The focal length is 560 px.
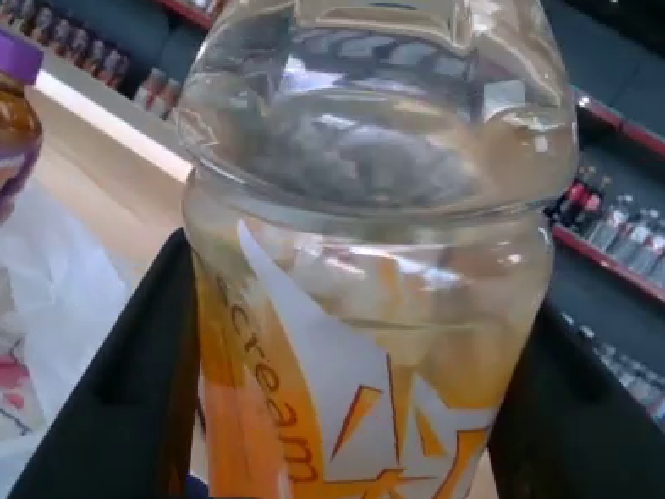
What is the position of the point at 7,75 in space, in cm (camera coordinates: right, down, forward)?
(-17.4, -9.3, 28.5)

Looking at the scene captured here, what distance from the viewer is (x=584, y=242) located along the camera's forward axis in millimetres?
1910

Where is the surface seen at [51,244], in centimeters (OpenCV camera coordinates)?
(-23.1, -0.4, 44.1)

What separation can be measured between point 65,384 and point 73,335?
0.039 meters

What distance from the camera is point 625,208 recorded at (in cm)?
195.1

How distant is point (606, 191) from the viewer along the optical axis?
1.965m

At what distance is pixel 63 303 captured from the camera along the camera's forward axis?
1.390ft

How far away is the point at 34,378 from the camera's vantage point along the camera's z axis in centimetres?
39.2

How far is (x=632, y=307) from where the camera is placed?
202.0 centimetres

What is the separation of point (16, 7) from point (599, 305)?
7.343 ft

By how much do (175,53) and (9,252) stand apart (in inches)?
67.66

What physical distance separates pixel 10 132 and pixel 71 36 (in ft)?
5.817

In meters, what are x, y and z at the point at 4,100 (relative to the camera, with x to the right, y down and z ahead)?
(-0.176, -0.080, 0.286)

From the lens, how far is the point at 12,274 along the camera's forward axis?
425 millimetres

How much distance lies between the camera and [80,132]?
2.041 feet

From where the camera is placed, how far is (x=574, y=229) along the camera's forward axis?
6.348 ft
